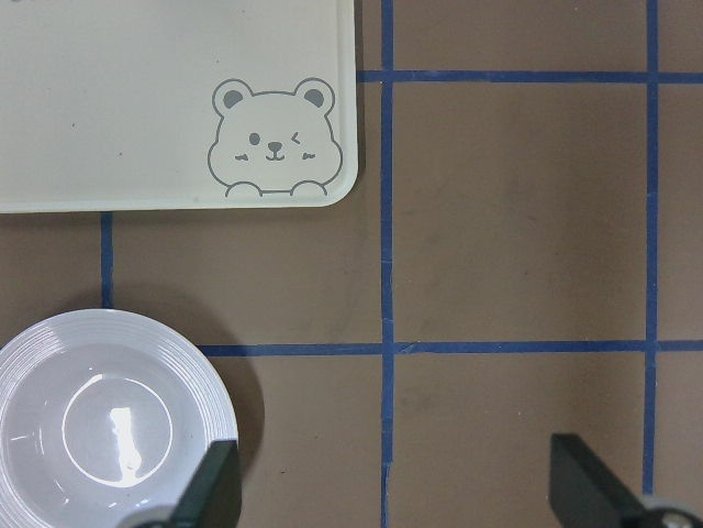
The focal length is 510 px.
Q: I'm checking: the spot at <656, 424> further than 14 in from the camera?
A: yes
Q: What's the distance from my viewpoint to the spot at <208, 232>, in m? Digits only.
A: 0.443
